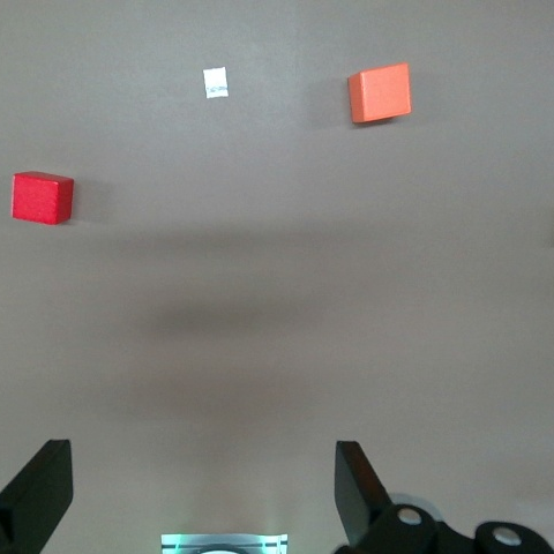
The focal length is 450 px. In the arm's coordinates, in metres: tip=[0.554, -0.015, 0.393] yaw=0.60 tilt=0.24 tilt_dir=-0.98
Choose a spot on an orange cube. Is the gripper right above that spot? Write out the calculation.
Orange cube: pixel (380, 92)
Where the gripper would land: (224, 228)
Gap right in the image: about 0.166 m
Gap up in the image: about 0.147 m
Image right, in the arm's axes = (cos(yaw), sin(yaw)) = (cos(0.60), sin(0.60)) = (0.825, 0.565)
Image up, in the arm's axes = (-sin(yaw), cos(yaw)) = (-0.565, 0.825)
Move = gap right * image right + gap up * image up = 0.166 * (0.825, 0.565) + 0.147 * (-0.565, 0.825) = (0.054, 0.215) m
New position = tip + move = (0.554, -0.015) + (0.054, 0.215) = (0.608, 0.200) m
Distance to move = sqrt(0.054^2 + 0.215^2) = 0.222 m
Lined up (within 0.02 m)? 0.222 >= 0.02, so no
